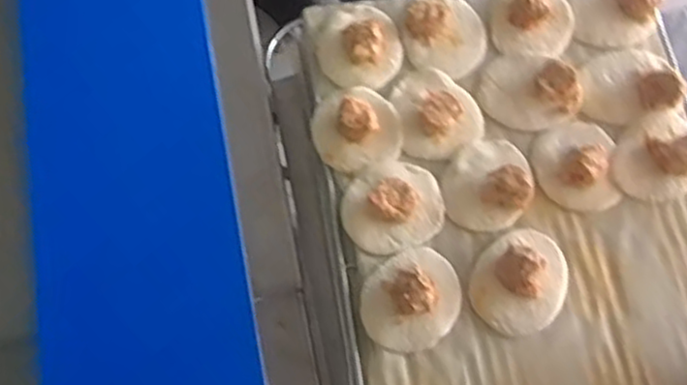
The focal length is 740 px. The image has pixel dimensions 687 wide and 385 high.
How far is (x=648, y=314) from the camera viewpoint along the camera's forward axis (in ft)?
2.315

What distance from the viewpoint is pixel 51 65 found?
887mm

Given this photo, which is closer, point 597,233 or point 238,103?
point 597,233

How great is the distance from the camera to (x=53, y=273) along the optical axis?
2.797ft

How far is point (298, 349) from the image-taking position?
0.718 meters

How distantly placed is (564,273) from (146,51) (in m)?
0.582

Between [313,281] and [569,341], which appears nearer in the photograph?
[569,341]

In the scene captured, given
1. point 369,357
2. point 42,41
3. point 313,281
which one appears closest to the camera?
point 369,357

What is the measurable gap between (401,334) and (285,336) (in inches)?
4.53

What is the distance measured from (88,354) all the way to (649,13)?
2.415 ft

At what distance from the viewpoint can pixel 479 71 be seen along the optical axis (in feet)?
2.596

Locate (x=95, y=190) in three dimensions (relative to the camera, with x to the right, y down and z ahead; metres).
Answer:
(-0.304, -0.003, 0.907)

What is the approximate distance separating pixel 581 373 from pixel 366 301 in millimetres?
211

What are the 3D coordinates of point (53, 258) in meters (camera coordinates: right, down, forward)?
(-0.337, 0.077, 0.859)

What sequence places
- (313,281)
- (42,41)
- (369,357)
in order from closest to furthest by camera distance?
(369,357) < (313,281) < (42,41)

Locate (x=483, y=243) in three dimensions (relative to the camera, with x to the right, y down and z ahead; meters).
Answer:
(0.137, 0.050, 0.723)

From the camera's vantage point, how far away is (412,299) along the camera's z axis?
0.684 metres

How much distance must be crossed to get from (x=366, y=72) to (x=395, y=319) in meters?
0.266

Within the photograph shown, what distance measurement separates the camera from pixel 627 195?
745 mm

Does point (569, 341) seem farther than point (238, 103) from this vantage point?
No

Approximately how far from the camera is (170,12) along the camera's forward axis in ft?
3.133

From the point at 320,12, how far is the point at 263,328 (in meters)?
0.353

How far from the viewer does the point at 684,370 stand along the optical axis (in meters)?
0.683
